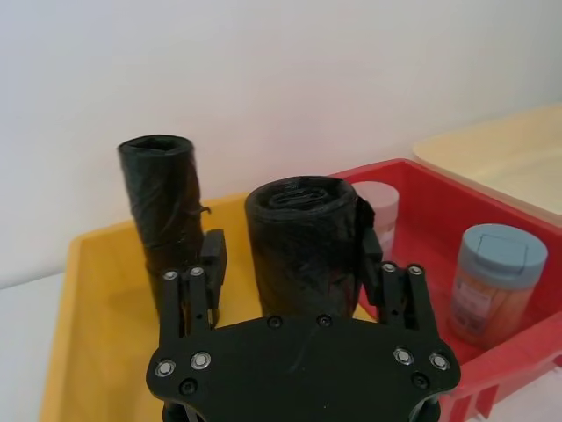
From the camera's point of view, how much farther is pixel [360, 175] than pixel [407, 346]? 29.0 cm
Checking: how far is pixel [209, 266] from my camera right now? 15.6 cm
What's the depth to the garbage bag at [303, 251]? 15.2 cm
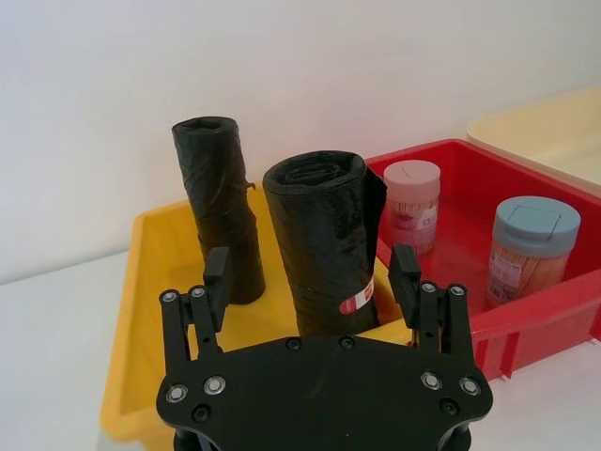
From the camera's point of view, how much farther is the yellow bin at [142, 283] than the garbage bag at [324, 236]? 11.8 cm
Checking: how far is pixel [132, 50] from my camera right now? 34.7 cm
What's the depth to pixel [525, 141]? 51.3 cm
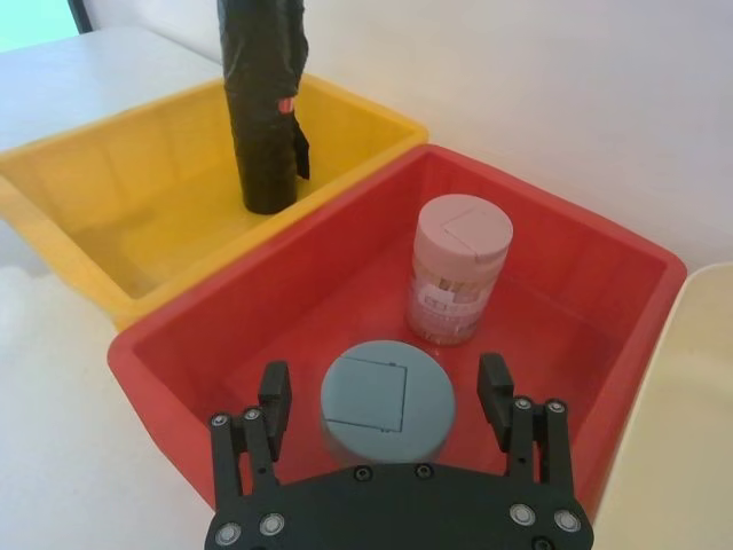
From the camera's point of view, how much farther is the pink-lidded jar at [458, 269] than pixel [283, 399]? 6.7 cm
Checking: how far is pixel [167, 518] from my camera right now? 20.9 cm
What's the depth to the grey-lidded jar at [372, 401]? 16.0 cm
